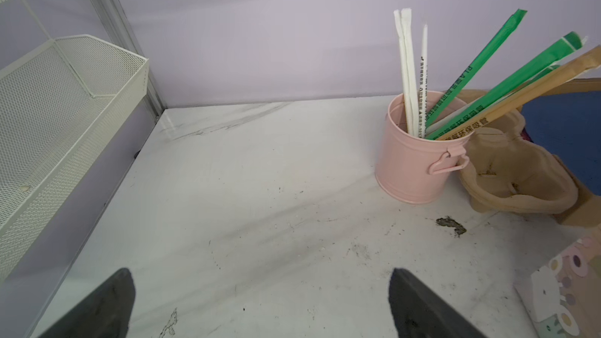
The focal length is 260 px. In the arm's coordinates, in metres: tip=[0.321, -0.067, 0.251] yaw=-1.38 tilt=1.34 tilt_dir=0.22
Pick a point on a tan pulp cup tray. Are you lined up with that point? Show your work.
Tan pulp cup tray: at (513, 178)
Where the gripper would land if lowered vertically: below the image
Error right in the image ≈ 0.312 m
Error up in the image ≈ 0.186 m
Image right, in the arm's axes = (cos(yaw), sin(yaw)) = (cos(-1.38), sin(-1.38)) = (0.190, -0.982)
Image up, in the arm's axes = (-sin(yaw), cos(yaw)) = (0.982, 0.190)
Move = error right · image right + error up · image up = 0.312 · (0.190, -0.982) + 0.186 · (0.982, 0.190) = (0.242, -0.271) m
Target = tip + move = (0.321, -0.067) + (0.242, -0.271) = (0.563, -0.338) m
Distance to move = √(0.242² + (-0.271)²) = 0.363 m
Lined up (within 0.02 m)? 0.363 ≥ 0.02, so no
